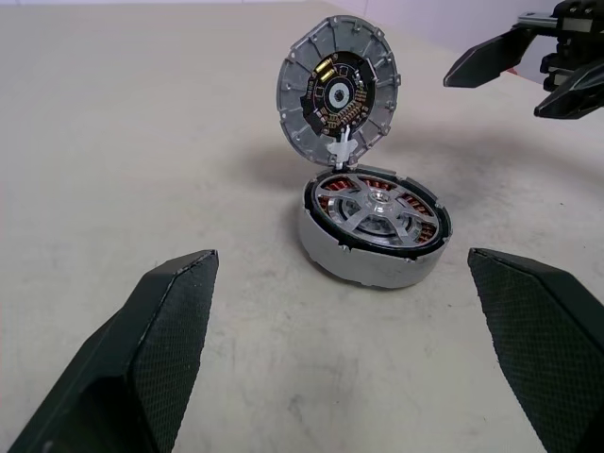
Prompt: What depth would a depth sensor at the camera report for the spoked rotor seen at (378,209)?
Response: 20.7 cm

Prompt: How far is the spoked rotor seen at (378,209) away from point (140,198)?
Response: 14.7 cm

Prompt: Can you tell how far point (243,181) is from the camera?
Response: 26.4 cm

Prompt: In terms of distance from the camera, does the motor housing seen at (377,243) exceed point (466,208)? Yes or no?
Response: no

